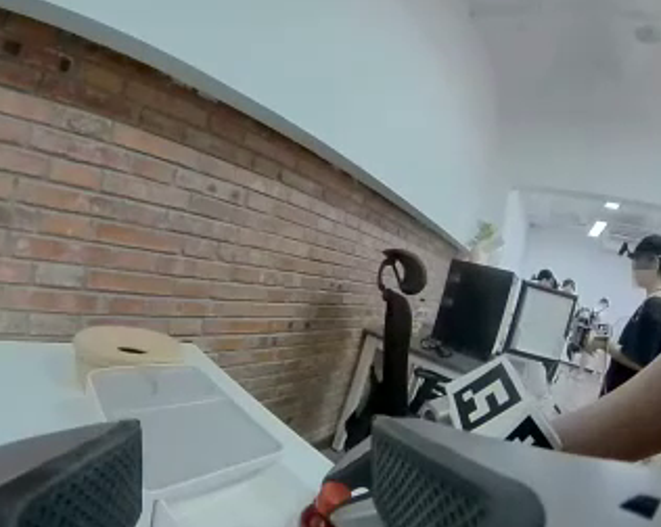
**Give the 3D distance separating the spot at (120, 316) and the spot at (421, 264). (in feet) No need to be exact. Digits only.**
3

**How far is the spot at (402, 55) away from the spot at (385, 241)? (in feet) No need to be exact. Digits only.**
3

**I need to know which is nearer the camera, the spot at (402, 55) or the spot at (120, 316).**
spot at (120, 316)

